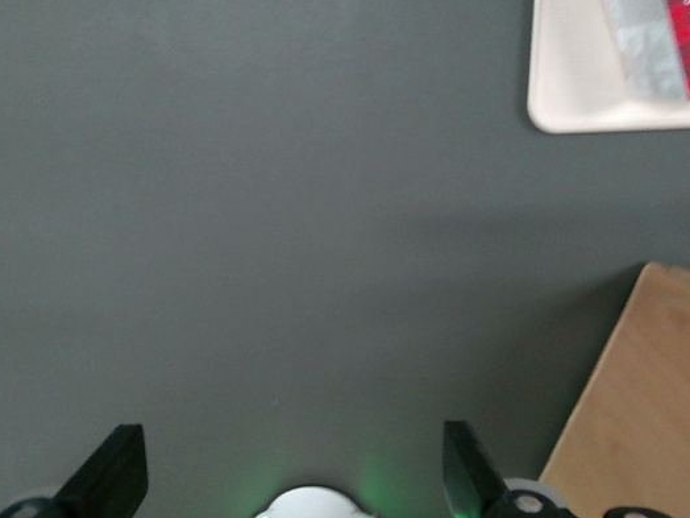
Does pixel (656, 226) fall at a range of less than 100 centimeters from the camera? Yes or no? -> yes
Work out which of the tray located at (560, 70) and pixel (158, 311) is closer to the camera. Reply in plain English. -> The closer one is the tray located at (560, 70).
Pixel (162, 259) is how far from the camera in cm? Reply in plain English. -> It's 64.5 centimeters away.
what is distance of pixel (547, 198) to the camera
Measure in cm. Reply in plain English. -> Looks like 58.9 centimeters.
